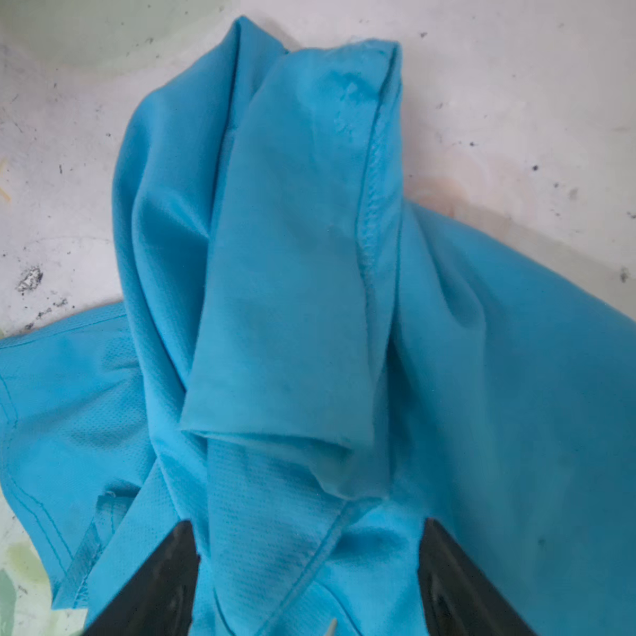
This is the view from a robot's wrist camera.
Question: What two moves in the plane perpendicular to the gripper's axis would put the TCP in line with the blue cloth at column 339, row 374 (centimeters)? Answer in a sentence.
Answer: To line the gripper up with the blue cloth, it should move 1.2 cm to the right and 2.7 cm up.

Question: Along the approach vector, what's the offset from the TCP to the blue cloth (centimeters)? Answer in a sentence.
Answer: The forward offset of the blue cloth from the gripper's fingertips along the approach axis is 3.3 cm.

